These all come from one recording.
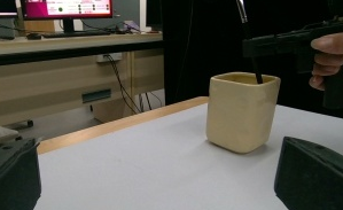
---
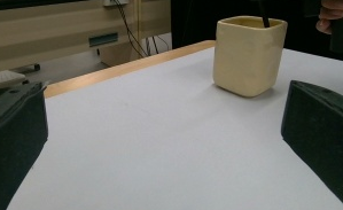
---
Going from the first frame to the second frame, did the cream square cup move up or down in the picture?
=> up
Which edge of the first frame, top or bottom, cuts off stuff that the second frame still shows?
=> bottom
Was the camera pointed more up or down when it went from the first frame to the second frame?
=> down
